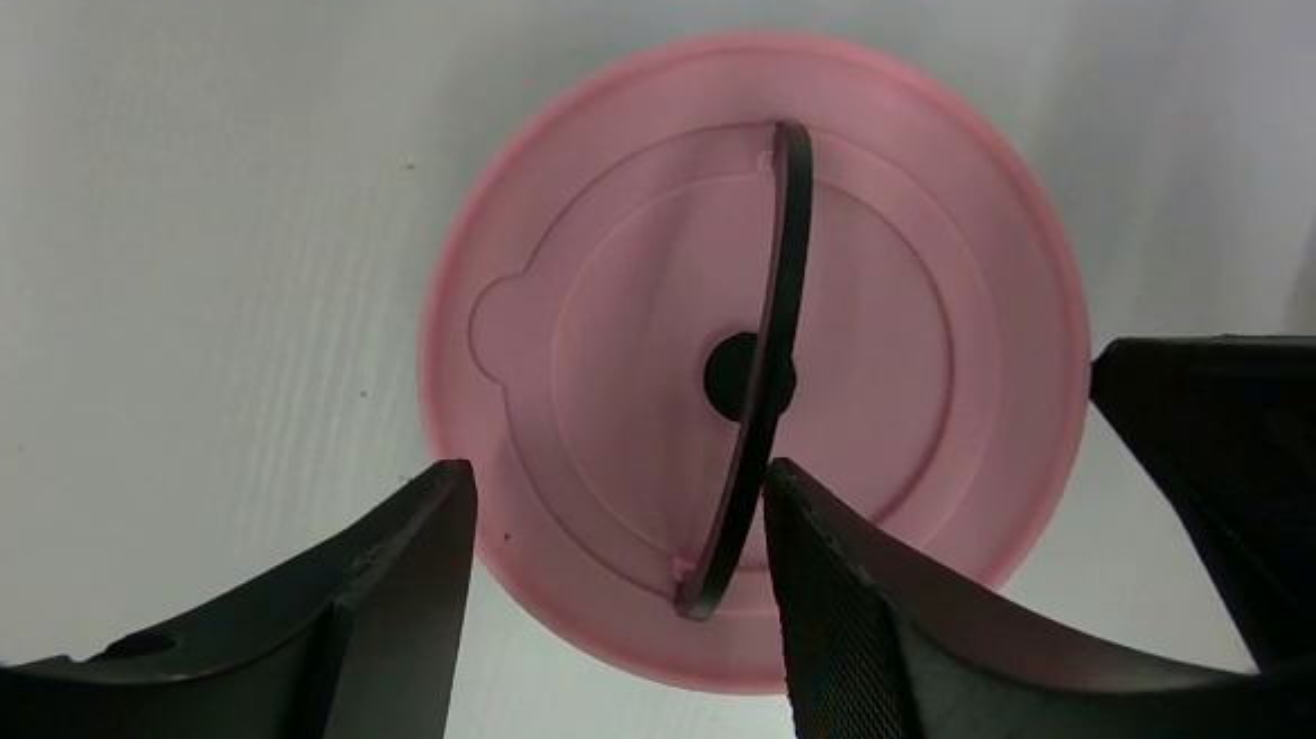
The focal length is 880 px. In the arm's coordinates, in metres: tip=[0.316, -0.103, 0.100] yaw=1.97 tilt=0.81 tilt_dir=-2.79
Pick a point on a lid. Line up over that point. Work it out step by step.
Lid: at (607, 253)
Spot straight below the gripper: (609, 464)
Error right in the image ≈ 0.000 m
Error up in the image ≈ 0.039 m
Image right, in the arm's axes = (cos(yaw), sin(yaw)) = (cos(1.97), sin(1.97)) = (-0.389, 0.921)
Image up, in the arm's axes = (-sin(yaw), cos(yaw)) = (-0.921, -0.389)
Move = error right × image right + error up × image up = 0.000 × (-0.389, 0.921) + 0.039 × (-0.921, -0.389) = (-0.036, -0.015) m
Target = tip + move = (0.316, -0.103) + (-0.036, -0.015) = (0.280, -0.118) m
Distance to move = √((-0.036)² + (-0.015)²) = 0.039 m
Lined up to begin with (within 0.02 m)? 0.039 ≥ 0.02, so no
